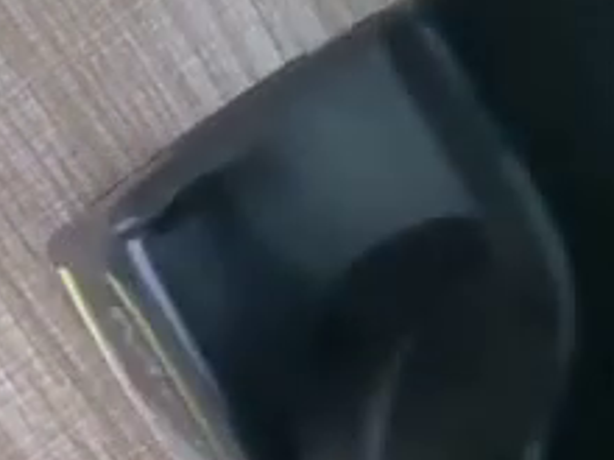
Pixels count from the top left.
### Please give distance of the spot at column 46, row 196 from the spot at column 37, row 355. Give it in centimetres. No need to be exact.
About 3 centimetres.

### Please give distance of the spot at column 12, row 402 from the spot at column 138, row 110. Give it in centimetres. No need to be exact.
About 6 centimetres.

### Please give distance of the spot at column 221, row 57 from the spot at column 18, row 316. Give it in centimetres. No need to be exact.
About 6 centimetres.

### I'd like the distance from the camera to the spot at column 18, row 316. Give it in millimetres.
About 168 millimetres.

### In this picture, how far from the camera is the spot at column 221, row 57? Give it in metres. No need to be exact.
About 0.17 metres.

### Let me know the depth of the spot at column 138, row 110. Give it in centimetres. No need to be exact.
About 17 centimetres.

